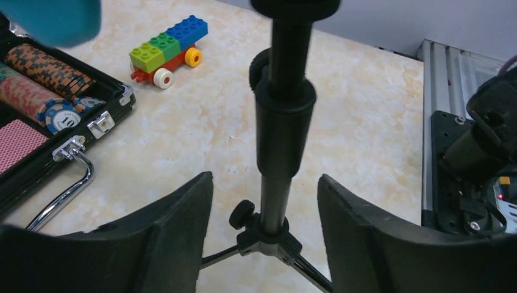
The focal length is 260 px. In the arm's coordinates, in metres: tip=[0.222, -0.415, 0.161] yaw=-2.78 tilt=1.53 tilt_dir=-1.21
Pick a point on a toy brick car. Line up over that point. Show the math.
Toy brick car: at (169, 50)
Where the gripper would land: (251, 255)
Offset right in the image ~ -0.127 m
Offset up in the image ~ 0.261 m
Image right, in the arm's axes = (cos(yaw), sin(yaw)) = (cos(-2.78), sin(-2.78)) = (-0.935, -0.354)
Image up, in the arm's axes = (-sin(yaw), cos(yaw)) = (0.354, -0.935)
Move = offset right * image right + offset up * image up = -0.127 * (-0.935, -0.354) + 0.261 * (0.354, -0.935) = (0.211, -0.199) m
New position = tip + move = (0.222, -0.415) + (0.211, -0.199) = (0.433, -0.614) m
Distance to move = sqrt(0.211**2 + (-0.199)**2) = 0.290 m
Lined up already (within 0.02 m)? 0.290 >= 0.02, so no
